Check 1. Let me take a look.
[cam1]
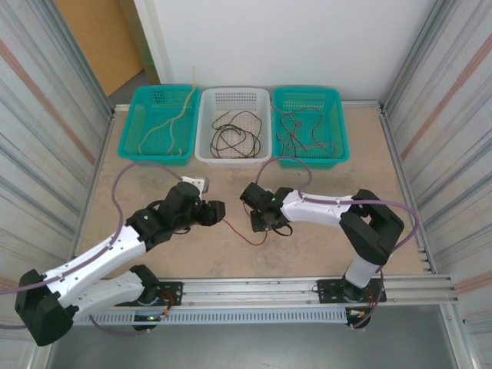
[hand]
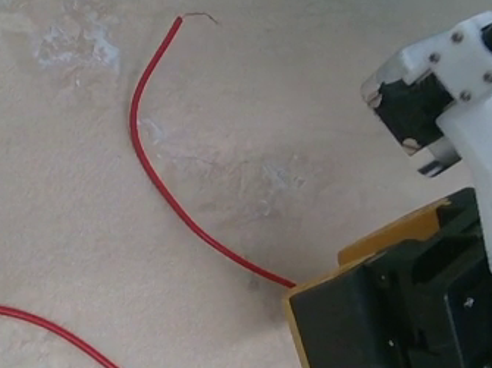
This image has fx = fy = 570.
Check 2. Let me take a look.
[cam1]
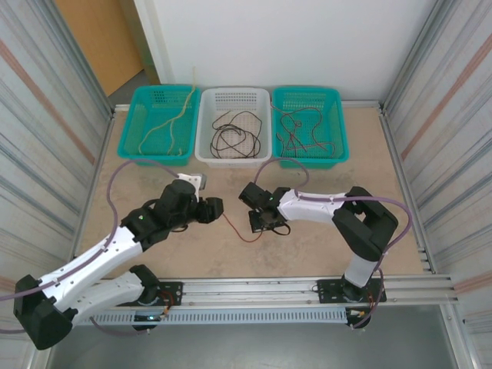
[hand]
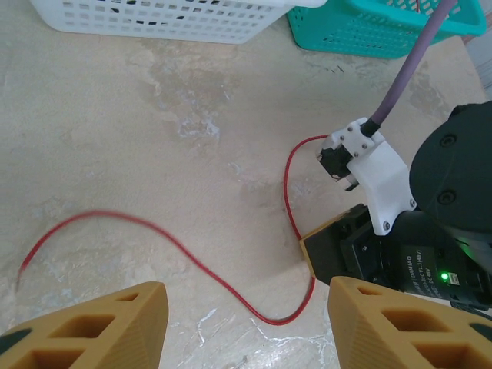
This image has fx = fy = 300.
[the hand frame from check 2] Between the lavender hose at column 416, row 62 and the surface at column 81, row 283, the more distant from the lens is the surface at column 81, row 283.
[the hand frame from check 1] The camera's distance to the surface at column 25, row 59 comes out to 24.3 centimetres.
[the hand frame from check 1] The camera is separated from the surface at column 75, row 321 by 22.6 centimetres.
